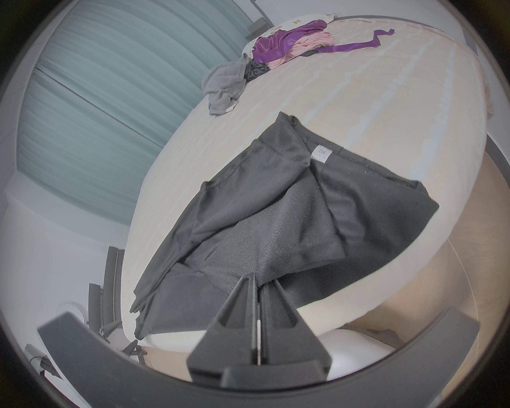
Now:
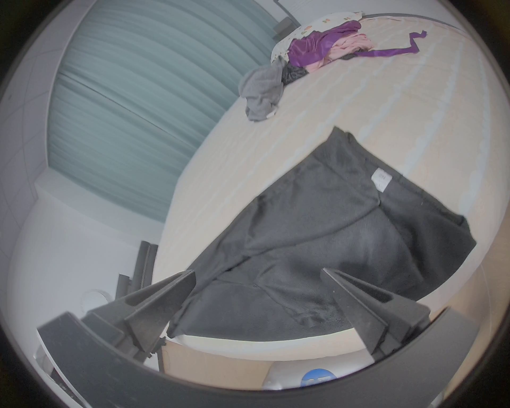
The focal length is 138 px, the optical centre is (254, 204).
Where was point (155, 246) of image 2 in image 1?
[123, 251]
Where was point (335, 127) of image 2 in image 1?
[280, 112]
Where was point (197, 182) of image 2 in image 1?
[160, 179]
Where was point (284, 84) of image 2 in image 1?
[246, 80]
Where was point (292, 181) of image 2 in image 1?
[239, 165]
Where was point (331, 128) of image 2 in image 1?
[277, 114]
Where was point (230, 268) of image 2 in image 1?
[183, 257]
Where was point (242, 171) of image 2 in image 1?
[199, 162]
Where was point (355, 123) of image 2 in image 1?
[302, 108]
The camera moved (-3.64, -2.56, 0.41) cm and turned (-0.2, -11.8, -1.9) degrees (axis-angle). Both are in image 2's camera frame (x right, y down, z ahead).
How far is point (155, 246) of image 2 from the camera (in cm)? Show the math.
Match in image 1: (123, 251)
Lens distortion: too large to triangulate
Depth ≈ 197.1 cm
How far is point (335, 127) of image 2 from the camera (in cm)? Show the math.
Match in image 1: (280, 112)
Lens distortion: too large to triangulate
Depth ≈ 16.5 cm
